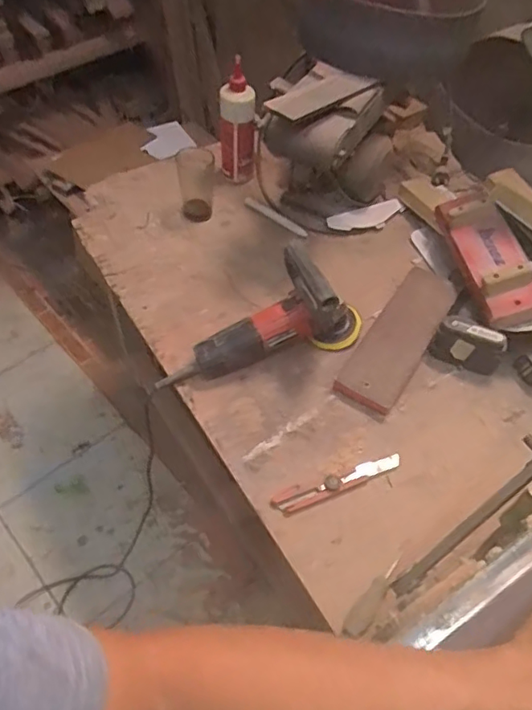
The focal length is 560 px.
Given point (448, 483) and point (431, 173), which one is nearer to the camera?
point (448, 483)

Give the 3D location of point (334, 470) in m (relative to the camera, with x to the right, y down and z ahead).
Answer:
(0.097, 0.162, 0.772)

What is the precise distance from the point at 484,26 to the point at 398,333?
0.742m

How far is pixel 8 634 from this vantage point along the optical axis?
251 millimetres

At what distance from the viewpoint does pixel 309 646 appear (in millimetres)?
325

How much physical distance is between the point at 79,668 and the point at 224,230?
2.950ft

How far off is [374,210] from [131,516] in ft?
3.131

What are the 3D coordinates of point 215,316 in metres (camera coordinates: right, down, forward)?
(-0.083, -0.064, 0.940)

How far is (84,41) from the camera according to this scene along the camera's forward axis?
1755mm

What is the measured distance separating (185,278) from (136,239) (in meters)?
0.155

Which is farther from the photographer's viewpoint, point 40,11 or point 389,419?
point 40,11

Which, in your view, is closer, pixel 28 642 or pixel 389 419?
pixel 28 642

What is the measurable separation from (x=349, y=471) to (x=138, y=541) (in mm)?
819

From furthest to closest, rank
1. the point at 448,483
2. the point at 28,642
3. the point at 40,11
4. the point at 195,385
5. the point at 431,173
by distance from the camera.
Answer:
1. the point at 40,11
2. the point at 431,173
3. the point at 195,385
4. the point at 448,483
5. the point at 28,642

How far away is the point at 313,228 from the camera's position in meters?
1.089

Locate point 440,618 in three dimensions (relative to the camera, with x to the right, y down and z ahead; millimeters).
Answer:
(138, 208, 428)

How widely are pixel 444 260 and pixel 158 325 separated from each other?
54.4cm

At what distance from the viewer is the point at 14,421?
1.585 metres

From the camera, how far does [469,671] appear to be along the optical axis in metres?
0.332

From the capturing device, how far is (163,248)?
1.031m

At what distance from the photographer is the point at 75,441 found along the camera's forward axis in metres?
1.550

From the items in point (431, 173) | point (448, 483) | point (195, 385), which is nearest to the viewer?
point (448, 483)

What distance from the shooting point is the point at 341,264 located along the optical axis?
968mm
